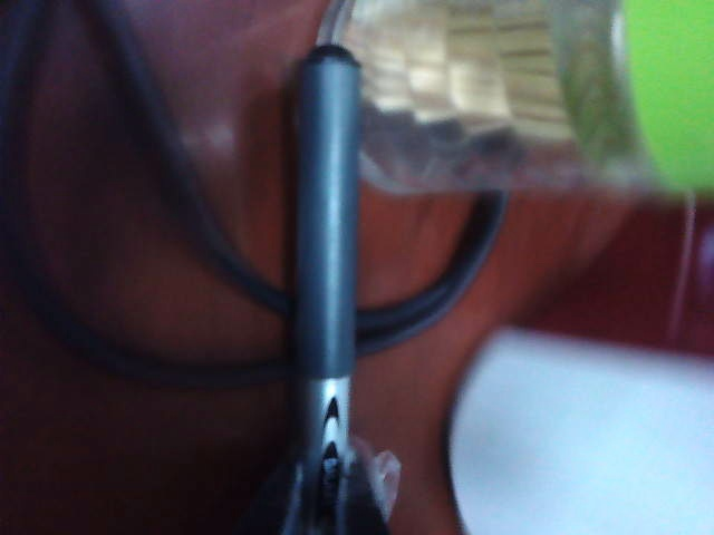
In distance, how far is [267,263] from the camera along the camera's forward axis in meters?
0.109

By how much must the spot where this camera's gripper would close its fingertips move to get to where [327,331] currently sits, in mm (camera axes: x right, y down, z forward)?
(2, -26, 2)

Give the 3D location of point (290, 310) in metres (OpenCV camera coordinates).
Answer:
(-0.017, 0.009, 0.112)

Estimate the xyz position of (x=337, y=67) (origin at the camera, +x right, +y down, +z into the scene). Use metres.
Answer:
(-0.005, -0.036, 0.090)

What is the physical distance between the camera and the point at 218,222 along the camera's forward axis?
10.0 centimetres

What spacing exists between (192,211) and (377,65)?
0.155 ft

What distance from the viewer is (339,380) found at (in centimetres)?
9.8

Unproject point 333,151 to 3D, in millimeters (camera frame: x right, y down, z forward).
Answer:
(-6, -21, 92)

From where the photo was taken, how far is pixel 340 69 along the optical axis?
90mm

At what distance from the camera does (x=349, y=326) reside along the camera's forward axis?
10.0 cm

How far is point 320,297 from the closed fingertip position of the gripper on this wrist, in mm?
33

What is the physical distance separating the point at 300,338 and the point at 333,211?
0.026 m

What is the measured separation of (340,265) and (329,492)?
0.044 m

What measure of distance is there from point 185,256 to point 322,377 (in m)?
0.035

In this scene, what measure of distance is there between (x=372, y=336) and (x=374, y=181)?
0.039 m

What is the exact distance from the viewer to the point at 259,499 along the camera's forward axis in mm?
81

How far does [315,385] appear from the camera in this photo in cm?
9.7

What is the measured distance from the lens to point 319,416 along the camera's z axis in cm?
9.7

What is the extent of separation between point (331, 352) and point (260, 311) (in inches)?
0.83

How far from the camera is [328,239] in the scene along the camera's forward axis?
0.314ft
